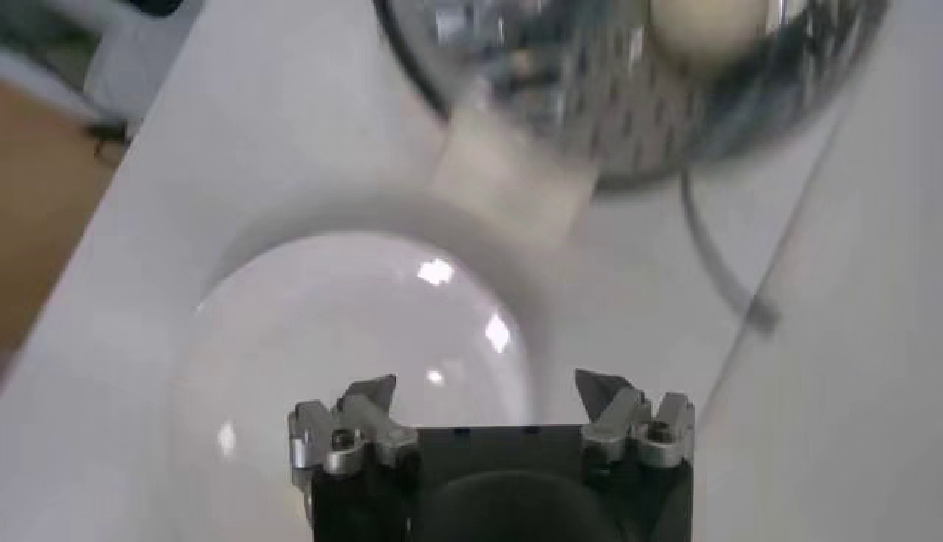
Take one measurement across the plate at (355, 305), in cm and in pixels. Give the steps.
Actual span ~ 30.4 cm
Edge pixels: (169, 457), (488, 290)
Apparent span = sqrt((488 - 169)**2 + (457 - 290)**2) = 360 px
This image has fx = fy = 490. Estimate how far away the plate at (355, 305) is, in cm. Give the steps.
Distance = focal length * actual span / apparent span = 490 * 30.4 / 360 = 41.4 cm
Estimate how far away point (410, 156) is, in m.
0.44
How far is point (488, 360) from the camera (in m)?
0.45
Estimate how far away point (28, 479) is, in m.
0.39
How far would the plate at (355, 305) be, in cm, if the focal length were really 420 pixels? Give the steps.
Distance = focal length * actual span / apparent span = 420 * 30.4 / 360 = 35.5 cm
